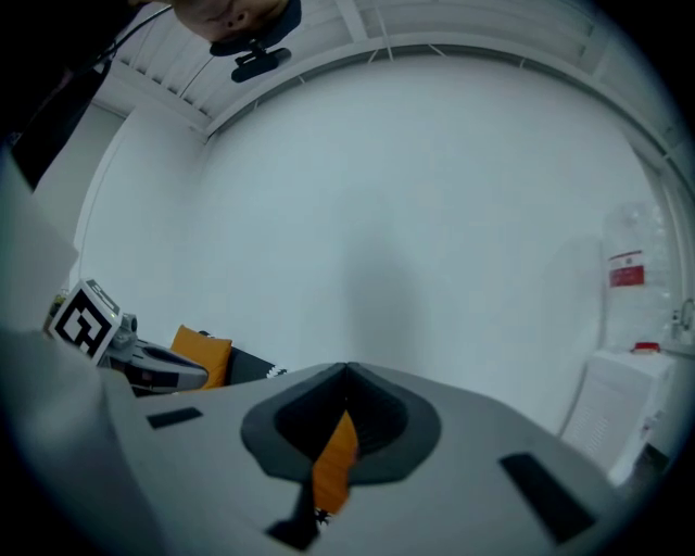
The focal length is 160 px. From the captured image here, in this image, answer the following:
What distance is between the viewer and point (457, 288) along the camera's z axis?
43.2 centimetres

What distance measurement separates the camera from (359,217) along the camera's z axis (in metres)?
0.548

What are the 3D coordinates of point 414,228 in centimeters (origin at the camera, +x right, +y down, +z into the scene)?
(20.2, -16.5, 48.5)

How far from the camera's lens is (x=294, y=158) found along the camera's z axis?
2.270ft

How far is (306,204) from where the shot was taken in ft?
2.063

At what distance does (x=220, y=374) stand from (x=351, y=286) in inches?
26.95

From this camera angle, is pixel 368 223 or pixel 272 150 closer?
pixel 368 223

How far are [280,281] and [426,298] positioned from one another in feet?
1.767

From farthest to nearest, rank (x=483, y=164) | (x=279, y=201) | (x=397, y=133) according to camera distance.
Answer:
(x=279, y=201) → (x=397, y=133) → (x=483, y=164)

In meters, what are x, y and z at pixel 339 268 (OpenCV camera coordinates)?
(-0.037, -0.041, 0.556)

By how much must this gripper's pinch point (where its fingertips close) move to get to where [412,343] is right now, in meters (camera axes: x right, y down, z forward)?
(0.194, 0.137, 0.354)

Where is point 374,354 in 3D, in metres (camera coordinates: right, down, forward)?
(0.076, 0.235, 0.493)

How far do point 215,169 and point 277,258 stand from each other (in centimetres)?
130.9

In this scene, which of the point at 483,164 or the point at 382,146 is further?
the point at 382,146

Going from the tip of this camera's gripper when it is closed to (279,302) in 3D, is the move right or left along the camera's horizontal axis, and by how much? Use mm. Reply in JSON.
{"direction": "left", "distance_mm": 277}

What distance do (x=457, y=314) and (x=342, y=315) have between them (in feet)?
1.176

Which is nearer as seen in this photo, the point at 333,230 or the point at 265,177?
the point at 333,230

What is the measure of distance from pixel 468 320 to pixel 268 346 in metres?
0.745

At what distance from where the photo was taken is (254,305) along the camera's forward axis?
0.674 metres

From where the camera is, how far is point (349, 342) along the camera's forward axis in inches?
20.58

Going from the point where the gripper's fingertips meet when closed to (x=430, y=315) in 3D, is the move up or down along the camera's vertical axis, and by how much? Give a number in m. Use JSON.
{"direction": "down", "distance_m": 0.049}

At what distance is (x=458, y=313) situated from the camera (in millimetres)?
425

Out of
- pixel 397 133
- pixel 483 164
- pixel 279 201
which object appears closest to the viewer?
pixel 483 164

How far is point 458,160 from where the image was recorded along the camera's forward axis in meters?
0.443

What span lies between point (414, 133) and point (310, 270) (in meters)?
0.696

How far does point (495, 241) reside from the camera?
0.397 meters

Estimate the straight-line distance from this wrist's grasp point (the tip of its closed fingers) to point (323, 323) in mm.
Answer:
470
